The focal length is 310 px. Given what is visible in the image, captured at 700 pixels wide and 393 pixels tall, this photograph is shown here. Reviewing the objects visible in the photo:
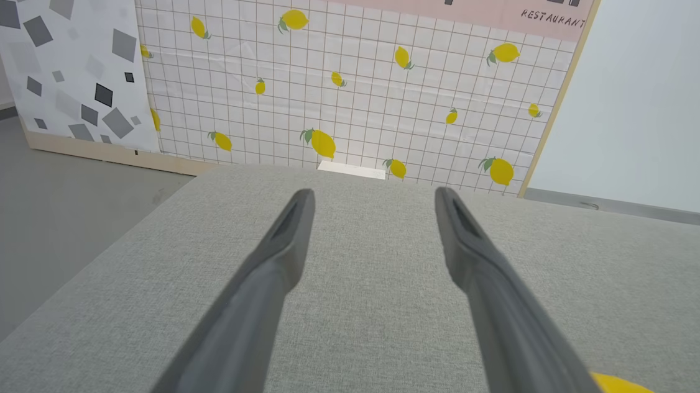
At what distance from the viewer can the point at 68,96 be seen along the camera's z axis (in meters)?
0.970

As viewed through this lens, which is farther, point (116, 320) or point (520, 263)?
point (520, 263)

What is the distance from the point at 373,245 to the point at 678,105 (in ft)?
4.171

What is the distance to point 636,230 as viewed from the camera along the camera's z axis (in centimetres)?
42.0

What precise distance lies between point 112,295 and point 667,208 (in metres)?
1.692

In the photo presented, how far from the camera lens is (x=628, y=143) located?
0.990 m

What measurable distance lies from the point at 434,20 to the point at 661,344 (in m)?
0.786

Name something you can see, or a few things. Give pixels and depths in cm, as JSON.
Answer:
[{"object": "lemon-print wall", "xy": [350, 88], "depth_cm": 86.8}]

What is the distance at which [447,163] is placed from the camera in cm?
95.5

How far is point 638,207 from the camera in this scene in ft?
3.645

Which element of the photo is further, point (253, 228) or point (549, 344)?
point (253, 228)

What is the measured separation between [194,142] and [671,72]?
1.564 metres

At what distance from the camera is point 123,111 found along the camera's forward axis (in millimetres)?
975

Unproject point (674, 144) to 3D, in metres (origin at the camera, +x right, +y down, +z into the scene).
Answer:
(1.156, -0.182, 0.974)

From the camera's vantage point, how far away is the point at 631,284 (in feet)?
1.018

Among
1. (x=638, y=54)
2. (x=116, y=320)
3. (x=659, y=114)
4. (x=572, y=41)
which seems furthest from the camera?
(x=659, y=114)

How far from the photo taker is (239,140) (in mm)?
991

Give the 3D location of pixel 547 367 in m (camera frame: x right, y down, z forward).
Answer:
(0.035, 0.030, 0.052)
